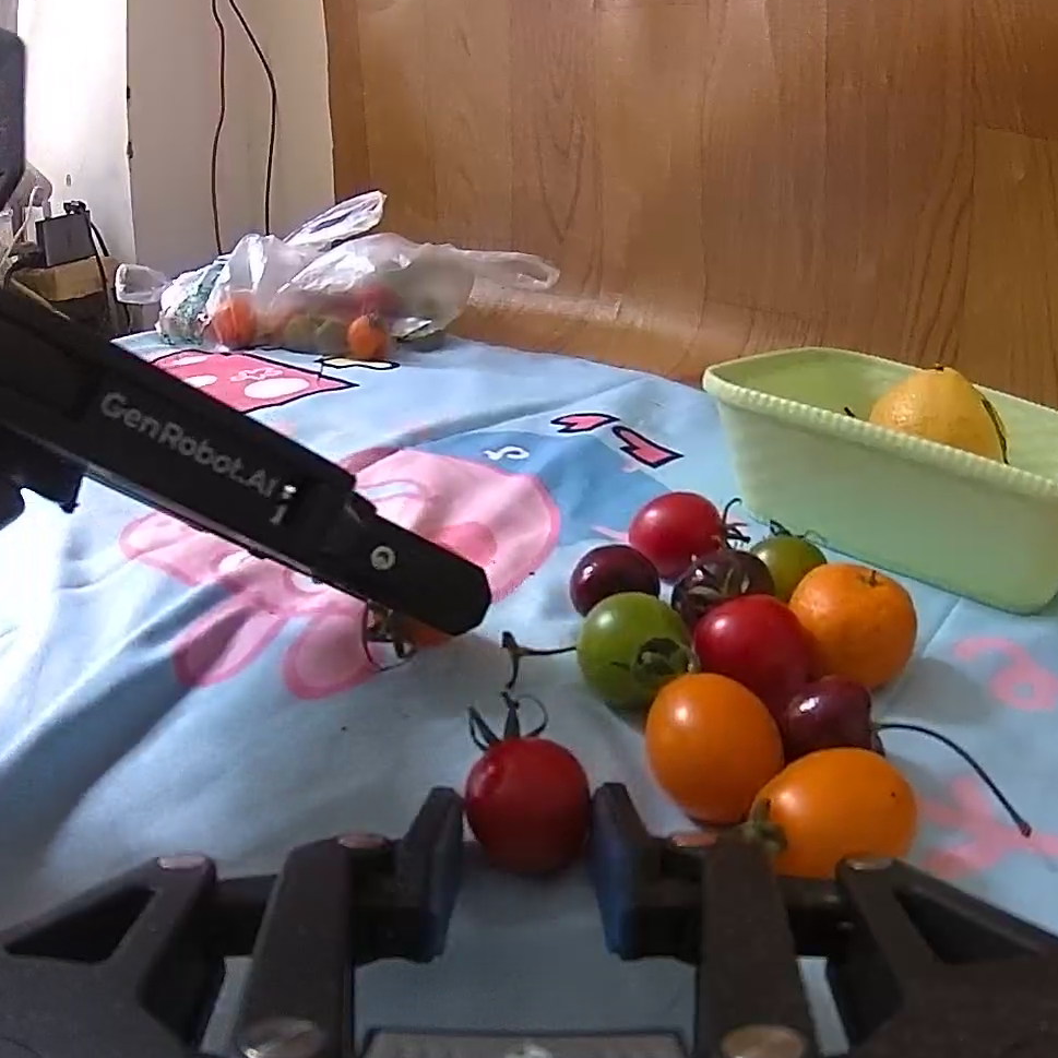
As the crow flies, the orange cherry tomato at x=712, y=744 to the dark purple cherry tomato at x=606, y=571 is 81 millimetres.
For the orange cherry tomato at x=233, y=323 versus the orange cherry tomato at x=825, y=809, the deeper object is the orange cherry tomato at x=233, y=323.
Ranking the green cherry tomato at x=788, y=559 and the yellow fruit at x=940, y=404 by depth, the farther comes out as the yellow fruit.
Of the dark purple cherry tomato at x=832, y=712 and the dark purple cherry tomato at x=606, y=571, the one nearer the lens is the dark purple cherry tomato at x=832, y=712.
